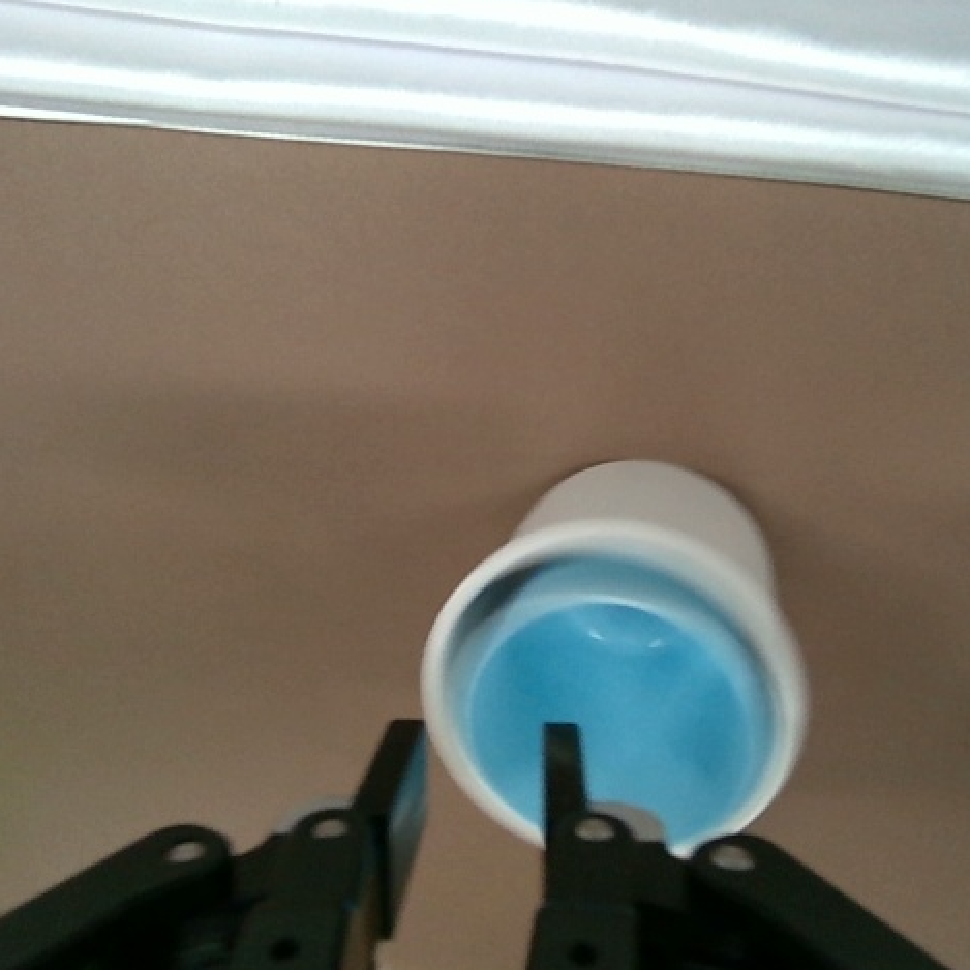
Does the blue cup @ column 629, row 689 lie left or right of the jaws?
Right.
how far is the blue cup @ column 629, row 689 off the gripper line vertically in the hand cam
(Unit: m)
Up by 0.004 meters.
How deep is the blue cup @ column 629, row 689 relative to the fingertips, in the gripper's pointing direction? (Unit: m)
0.051 meters.
